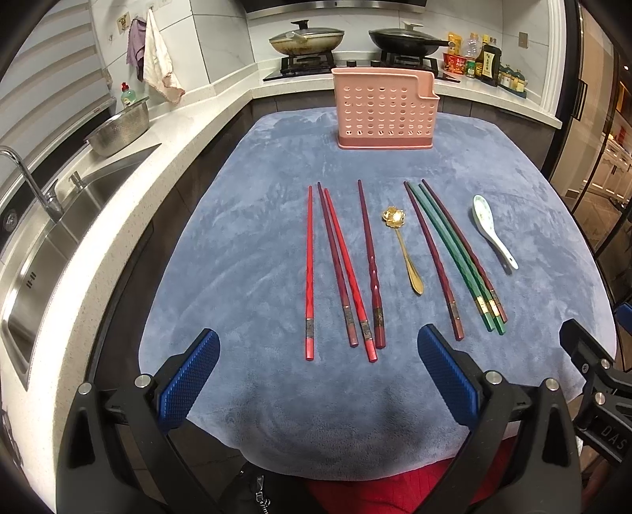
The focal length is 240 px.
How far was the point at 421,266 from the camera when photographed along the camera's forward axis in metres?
0.249

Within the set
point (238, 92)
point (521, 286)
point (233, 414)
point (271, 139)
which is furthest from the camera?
point (238, 92)

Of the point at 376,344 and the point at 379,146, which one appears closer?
the point at 376,344

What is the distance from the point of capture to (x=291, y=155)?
417 millimetres

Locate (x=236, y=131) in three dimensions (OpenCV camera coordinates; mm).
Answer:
(-232, -363, 615)

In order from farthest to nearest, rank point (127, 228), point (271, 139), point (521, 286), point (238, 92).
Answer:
point (238, 92), point (271, 139), point (127, 228), point (521, 286)

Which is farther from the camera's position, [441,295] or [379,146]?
[379,146]

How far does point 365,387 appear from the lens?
0.185 m

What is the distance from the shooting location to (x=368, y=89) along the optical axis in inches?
12.37

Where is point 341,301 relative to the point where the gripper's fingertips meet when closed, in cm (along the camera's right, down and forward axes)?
(2.5, 1.0, 10.6)

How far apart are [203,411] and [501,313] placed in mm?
316

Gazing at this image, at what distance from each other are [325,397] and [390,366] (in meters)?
0.063

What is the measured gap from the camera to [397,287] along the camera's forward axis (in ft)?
0.784

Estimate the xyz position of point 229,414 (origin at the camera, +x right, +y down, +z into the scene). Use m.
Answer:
(-0.080, 0.145, 0.178)

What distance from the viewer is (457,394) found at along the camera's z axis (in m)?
0.067

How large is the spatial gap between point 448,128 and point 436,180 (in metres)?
0.251

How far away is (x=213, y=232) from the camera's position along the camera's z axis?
31.8cm

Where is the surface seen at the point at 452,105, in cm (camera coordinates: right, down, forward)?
(48.7, -54.0, 64.4)

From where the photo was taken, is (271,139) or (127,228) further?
(271,139)

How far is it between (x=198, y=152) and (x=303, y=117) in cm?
26.6

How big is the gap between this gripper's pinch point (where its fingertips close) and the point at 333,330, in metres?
0.098

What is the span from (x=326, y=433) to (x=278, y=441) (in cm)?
4.2

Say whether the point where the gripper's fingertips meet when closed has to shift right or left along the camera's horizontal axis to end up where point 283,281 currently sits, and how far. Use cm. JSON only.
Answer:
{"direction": "left", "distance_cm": 3.6}

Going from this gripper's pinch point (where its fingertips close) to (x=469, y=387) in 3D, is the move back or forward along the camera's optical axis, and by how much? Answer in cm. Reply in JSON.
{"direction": "back", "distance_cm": 6.9}

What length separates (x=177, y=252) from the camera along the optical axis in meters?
0.307

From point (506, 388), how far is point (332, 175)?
0.355m

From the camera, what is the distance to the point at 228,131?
56.2cm
